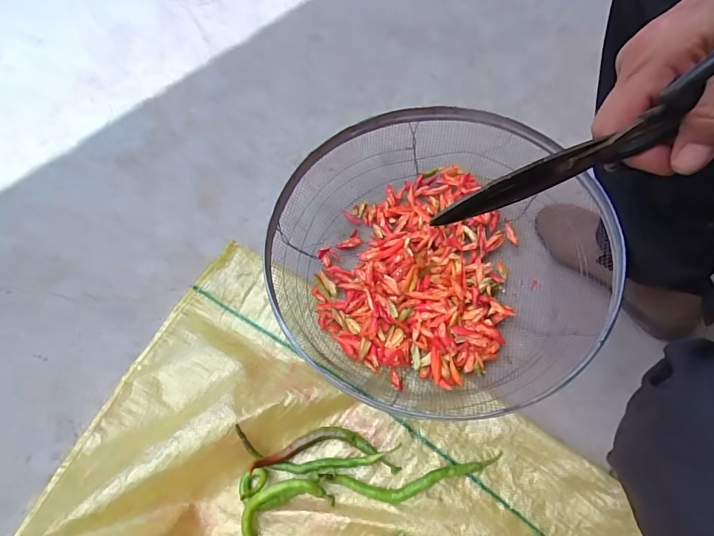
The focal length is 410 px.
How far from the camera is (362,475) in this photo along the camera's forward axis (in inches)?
20.72

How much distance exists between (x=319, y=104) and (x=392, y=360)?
0.533 m

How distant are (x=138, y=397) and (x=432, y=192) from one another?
0.529 metres

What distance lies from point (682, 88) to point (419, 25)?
82.6cm

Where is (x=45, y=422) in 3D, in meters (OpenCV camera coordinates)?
(-0.436, 0.216, 0.580)

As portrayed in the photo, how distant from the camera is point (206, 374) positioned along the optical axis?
56.7 centimetres

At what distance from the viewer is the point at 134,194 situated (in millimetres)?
742

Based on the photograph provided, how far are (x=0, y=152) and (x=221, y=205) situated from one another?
1.683 ft

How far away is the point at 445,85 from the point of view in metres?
0.794

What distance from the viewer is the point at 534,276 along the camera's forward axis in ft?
1.981

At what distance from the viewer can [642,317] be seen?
561mm

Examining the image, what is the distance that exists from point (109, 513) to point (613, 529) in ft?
1.872

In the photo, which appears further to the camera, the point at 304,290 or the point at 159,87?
the point at 159,87

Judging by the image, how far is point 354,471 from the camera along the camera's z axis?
0.529 m

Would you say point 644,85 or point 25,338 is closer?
point 644,85

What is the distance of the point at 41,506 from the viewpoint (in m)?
0.522

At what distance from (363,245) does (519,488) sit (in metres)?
0.389

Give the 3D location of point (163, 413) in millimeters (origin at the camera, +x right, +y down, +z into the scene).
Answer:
(-259, 195, 554)

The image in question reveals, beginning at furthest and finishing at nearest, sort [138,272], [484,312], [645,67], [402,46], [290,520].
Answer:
[402,46]
[138,272]
[484,312]
[290,520]
[645,67]

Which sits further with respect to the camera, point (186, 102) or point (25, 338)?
point (186, 102)

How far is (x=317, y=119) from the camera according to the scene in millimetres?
818

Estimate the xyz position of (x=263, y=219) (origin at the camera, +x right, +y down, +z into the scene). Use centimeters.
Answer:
(-15.9, -8.3, 70.5)

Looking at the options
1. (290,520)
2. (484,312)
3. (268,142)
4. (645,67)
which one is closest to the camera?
(645,67)
